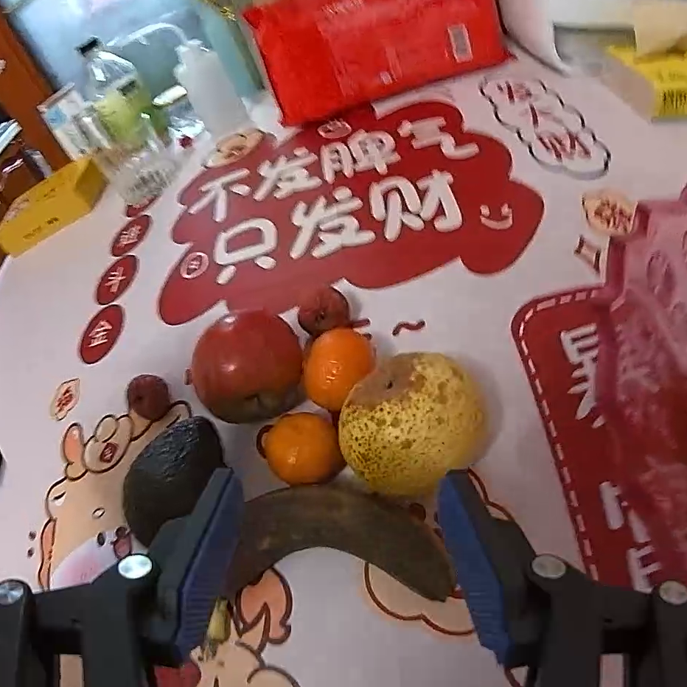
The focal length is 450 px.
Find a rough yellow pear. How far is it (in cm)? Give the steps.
Pixel: (413, 418)
Endpoints: (350, 466), (472, 380)
Apparent size = sqrt((472 - 350)^2 + (466 - 380)^2) = 149 px
True size ≈ 6.6 cm
Depth = focal length * true size / apparent size = 450 * 6.6 / 149 = 19.9 cm
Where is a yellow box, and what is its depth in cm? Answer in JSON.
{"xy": [57, 201], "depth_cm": 48.7}
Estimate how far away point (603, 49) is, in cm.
34.6
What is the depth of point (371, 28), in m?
0.368
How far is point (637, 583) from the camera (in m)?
0.164
